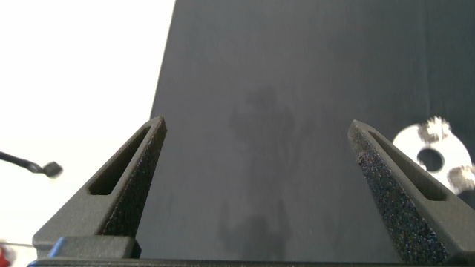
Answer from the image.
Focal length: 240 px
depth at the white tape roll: 460 millimetres
